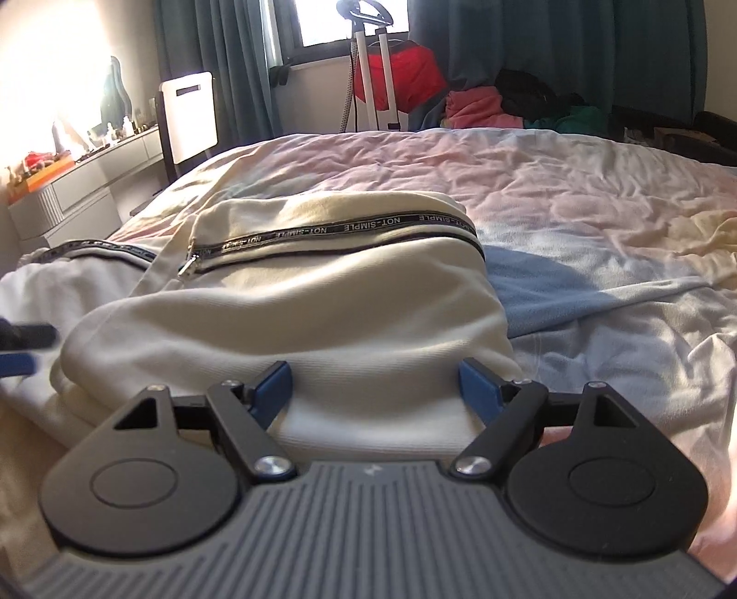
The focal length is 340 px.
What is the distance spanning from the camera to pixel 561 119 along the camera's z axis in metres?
1.001

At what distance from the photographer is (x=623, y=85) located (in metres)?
1.103

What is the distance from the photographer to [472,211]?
374 mm

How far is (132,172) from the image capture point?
113.1 cm

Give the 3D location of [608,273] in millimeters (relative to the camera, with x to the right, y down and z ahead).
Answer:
(197, -13, 242)

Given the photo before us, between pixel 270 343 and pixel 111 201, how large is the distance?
139.0 centimetres

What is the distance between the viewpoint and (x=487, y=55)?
122.8 centimetres

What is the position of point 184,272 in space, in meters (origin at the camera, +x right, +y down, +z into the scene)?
(-0.161, -0.014, 0.258)

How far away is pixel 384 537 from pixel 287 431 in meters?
0.087

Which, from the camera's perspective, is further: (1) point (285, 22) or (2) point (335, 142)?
(1) point (285, 22)

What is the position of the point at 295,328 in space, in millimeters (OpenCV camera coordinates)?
(-37, 18, 155)

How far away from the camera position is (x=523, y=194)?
0.399 meters

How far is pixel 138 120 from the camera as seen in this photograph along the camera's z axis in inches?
55.42

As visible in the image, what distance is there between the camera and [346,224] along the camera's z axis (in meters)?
0.249

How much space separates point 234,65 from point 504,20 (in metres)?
1.380

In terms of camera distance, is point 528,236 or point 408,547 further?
point 528,236

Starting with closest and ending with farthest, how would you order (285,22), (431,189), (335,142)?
(431,189) → (335,142) → (285,22)

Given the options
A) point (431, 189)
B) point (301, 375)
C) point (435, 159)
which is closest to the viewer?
point (301, 375)

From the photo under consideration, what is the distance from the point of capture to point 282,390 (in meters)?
0.121

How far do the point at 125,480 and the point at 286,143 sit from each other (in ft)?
2.144

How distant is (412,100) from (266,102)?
33.27 inches

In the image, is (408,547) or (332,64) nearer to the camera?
(408,547)

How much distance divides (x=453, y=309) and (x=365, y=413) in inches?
2.61
